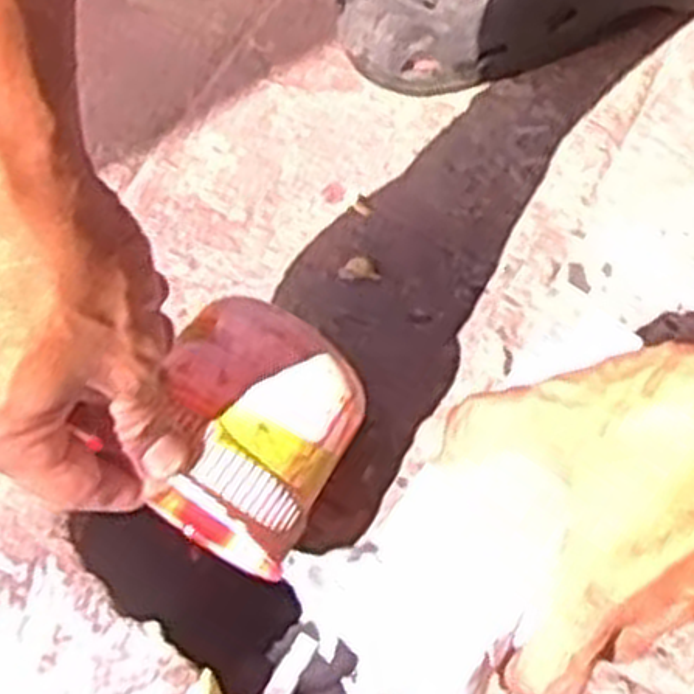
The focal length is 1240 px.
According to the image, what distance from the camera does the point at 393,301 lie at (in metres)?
0.578

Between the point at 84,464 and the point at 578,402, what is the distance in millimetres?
159

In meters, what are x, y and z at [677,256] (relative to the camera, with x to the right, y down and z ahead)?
(0.160, -0.044, 0.594)

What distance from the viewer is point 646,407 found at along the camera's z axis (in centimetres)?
36.5

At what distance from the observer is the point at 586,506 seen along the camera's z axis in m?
0.386

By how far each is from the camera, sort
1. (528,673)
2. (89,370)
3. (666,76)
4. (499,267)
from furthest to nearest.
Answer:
(666,76), (499,267), (528,673), (89,370)

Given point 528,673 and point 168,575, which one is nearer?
point 528,673

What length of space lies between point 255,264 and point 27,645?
195 mm

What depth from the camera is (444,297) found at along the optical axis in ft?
1.901

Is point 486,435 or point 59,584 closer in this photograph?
point 486,435

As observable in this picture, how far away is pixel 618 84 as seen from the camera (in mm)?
646

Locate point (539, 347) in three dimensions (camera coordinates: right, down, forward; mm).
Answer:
(88, 0, 568)

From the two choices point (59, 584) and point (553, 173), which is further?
point (553, 173)

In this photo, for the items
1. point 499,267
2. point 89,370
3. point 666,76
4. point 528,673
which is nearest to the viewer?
point 89,370

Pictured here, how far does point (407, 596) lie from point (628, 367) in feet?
0.399

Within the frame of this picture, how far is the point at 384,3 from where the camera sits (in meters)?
0.614

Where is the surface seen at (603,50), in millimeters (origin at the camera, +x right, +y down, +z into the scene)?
(138, -160, 657)

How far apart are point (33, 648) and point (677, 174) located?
0.375 meters

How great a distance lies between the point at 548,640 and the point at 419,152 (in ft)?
0.957

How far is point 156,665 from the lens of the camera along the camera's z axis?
1.673ft

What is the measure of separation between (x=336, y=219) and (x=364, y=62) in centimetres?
8.6

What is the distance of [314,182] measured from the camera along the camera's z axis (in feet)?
2.010

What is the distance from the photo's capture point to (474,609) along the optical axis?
424 mm
